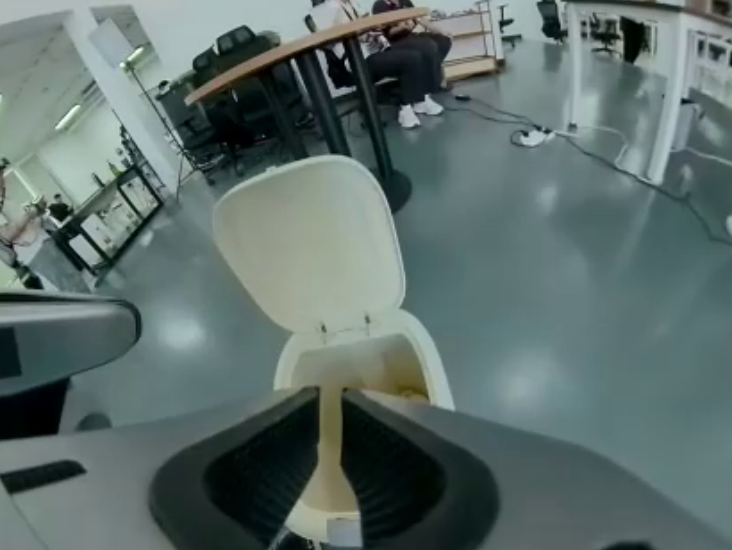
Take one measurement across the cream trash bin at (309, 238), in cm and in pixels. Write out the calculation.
True size ≈ 21.0 cm
Edge pixels: (276, 365), (423, 328)
Size in pixels = √((423 − 276)² + (365 − 328)²) = 152 px
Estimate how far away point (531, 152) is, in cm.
112.9
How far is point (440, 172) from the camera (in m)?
1.27
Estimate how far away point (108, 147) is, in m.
6.07
